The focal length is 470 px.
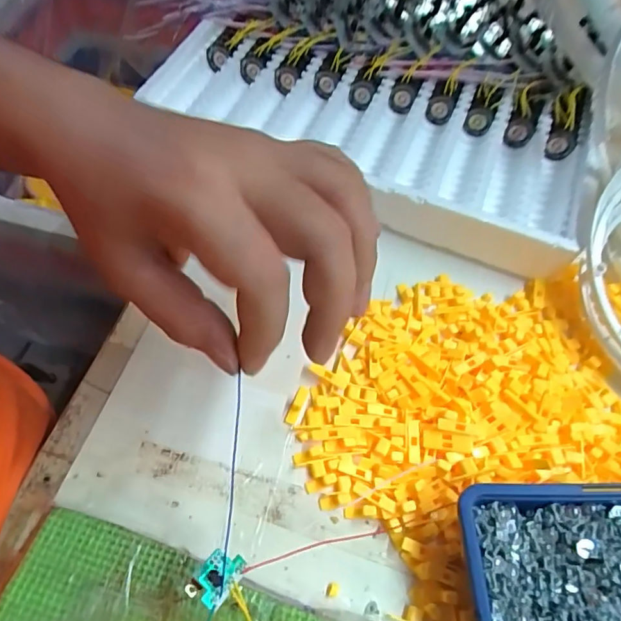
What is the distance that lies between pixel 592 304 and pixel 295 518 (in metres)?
0.23

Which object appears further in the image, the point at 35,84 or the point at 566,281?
the point at 566,281

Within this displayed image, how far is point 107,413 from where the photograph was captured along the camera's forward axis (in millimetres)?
273

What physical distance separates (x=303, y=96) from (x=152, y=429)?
1.026 ft

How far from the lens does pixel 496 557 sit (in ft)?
0.73

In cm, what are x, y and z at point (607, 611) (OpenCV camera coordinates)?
(13.2, 13.5, 21.6)

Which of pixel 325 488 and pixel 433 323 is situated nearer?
pixel 325 488

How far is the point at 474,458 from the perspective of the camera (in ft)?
0.88

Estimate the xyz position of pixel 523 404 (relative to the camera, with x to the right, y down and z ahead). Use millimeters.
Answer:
(126, 57, 291)

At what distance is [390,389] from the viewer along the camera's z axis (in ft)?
0.96

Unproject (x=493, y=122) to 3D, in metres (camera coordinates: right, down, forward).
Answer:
(0.144, -0.149, 0.405)

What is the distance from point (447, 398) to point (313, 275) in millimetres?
160

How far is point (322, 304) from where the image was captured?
6.84 inches

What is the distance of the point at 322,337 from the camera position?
0.596ft

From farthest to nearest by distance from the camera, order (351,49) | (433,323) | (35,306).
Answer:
(35,306) → (351,49) → (433,323)

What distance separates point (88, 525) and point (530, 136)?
0.43 metres

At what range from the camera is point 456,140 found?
16.06 inches

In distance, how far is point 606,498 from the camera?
23.1cm

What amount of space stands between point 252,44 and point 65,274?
0.36m

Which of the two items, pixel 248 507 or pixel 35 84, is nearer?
pixel 35 84

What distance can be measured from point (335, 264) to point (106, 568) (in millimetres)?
189

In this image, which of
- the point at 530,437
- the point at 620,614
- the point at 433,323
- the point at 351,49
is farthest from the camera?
the point at 351,49

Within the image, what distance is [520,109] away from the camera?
0.41 meters
